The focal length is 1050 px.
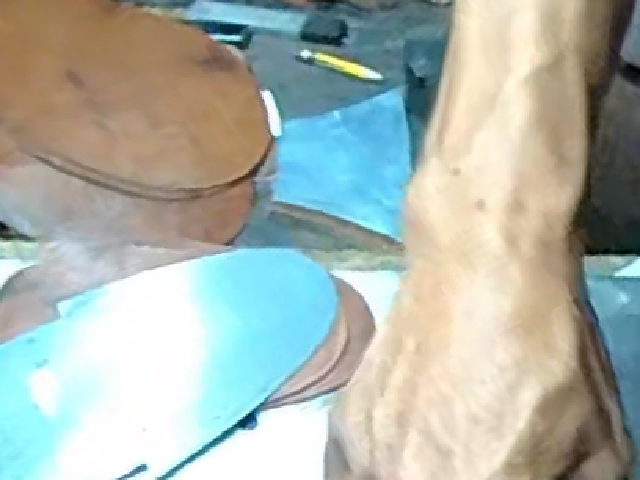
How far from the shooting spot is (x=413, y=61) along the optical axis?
2.173 feet

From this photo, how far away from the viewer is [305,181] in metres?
0.57

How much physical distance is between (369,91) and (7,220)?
23.7 cm

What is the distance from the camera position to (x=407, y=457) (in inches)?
12.08

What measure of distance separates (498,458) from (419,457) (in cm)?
2.4

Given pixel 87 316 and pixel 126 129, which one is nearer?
pixel 87 316

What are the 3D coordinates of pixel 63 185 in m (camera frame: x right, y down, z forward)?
(-0.139, -0.029, 0.564)

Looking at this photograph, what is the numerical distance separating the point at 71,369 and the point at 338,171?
19.4cm

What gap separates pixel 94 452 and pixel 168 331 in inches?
2.62

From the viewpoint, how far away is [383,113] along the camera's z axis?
0.61 metres

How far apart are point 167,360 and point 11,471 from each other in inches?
3.12

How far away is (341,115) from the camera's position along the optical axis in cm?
61.4

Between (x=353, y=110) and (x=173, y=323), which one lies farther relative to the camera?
(x=353, y=110)

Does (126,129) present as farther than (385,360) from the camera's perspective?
Yes

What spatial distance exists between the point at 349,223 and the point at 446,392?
0.819 feet

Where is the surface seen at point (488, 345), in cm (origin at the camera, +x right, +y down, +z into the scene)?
(4.8, 3.0, 30.3)

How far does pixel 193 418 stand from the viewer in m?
0.44

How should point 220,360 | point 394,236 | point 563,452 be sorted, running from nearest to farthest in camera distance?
point 563,452
point 220,360
point 394,236

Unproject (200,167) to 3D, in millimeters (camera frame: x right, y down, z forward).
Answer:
(-67, -41, 585)

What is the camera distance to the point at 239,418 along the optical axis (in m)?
0.44

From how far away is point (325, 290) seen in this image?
48.3 cm

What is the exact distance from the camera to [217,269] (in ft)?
1.62

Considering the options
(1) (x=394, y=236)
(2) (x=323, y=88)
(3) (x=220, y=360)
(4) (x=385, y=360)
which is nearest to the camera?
(4) (x=385, y=360)
